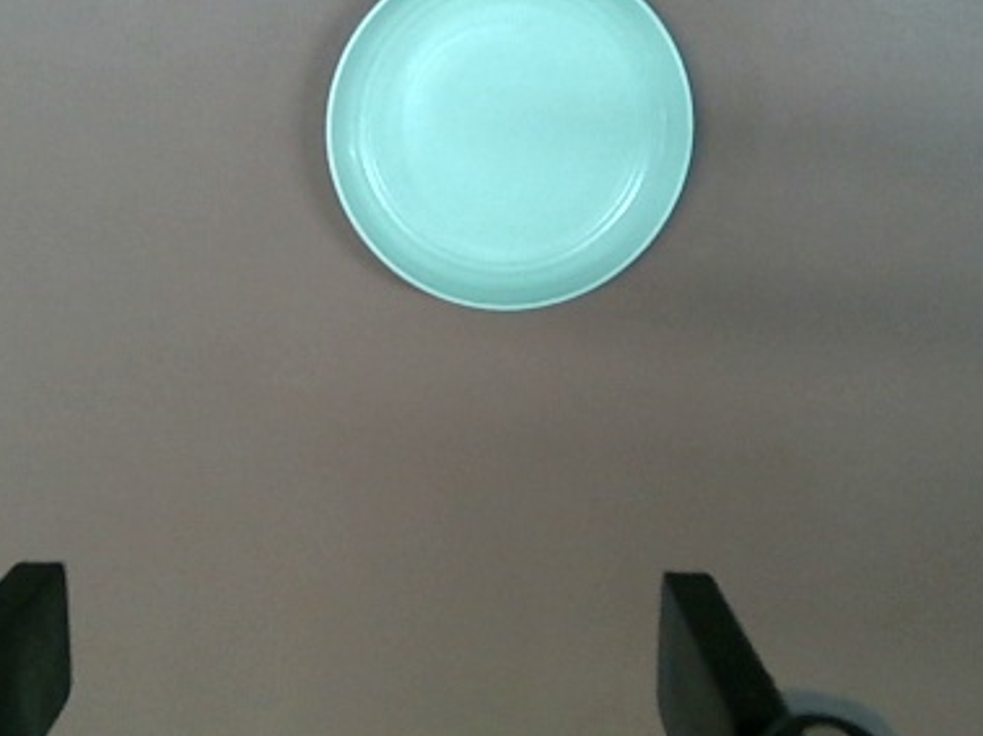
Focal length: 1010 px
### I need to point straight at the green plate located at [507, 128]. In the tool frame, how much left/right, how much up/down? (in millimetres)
right: 53mm, then up: 90mm

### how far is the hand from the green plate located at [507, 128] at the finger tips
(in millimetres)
roughly 426mm

